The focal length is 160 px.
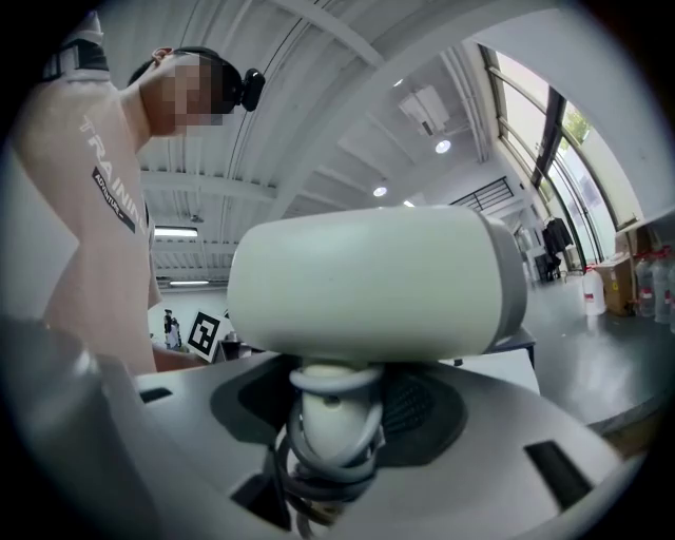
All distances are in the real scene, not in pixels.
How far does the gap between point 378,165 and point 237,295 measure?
6545 mm

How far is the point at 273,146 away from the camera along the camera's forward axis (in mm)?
1386

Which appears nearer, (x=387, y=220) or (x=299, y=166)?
(x=387, y=220)

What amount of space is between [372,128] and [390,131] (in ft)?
1.933

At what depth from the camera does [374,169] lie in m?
5.297

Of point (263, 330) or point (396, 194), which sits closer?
point (263, 330)

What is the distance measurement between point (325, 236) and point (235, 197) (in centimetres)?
259.4

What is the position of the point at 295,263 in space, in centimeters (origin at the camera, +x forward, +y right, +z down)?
(6.0, -1.7, -0.4)

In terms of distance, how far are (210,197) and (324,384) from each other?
267.1cm

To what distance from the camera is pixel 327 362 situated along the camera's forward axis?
0.233 feet

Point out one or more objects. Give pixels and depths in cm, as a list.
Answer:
- white hair dryer (369, 282): 5.5 cm

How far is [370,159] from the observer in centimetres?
481.6

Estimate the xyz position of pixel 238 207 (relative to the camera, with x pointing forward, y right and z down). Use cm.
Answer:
(212.3, -154.5, -100.5)

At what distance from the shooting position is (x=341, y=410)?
66mm

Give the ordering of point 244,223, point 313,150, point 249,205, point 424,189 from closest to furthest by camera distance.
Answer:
point 313,150 → point 249,205 → point 244,223 → point 424,189

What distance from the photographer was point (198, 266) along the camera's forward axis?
3571 mm

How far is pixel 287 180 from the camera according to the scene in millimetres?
1697

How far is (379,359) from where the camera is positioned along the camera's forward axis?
64 mm
